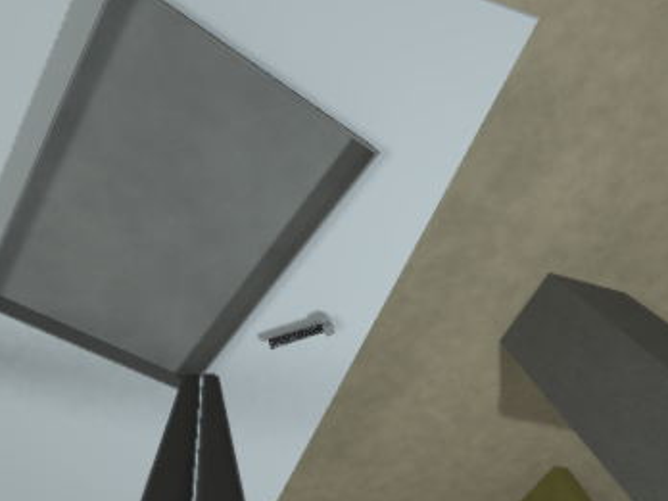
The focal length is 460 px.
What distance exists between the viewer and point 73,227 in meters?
0.35

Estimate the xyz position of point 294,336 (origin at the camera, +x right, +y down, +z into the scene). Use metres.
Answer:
(-0.046, 0.085, 0.446)

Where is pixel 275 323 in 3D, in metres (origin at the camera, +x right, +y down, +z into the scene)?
(-0.065, 0.073, 0.449)

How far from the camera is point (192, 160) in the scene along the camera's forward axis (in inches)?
13.82

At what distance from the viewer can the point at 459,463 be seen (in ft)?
7.16

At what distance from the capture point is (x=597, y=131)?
1.53m

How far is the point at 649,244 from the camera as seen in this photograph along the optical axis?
1781 mm

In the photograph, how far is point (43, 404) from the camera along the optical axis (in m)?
0.43

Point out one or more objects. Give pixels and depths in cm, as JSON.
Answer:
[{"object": "tray", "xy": [166, 194], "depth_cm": 35.8}, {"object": "bolt", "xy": [304, 333], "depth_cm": 44.7}]

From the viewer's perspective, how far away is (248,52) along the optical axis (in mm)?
329

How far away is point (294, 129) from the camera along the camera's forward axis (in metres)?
0.36
